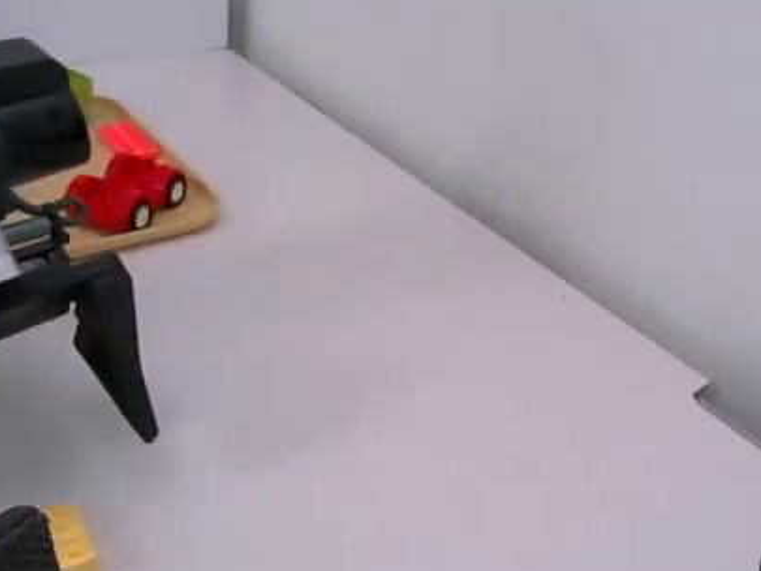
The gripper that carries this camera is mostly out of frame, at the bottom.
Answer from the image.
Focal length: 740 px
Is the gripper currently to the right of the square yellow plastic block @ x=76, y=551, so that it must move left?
Yes.
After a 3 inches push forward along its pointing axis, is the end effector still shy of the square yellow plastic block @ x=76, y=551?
Yes.
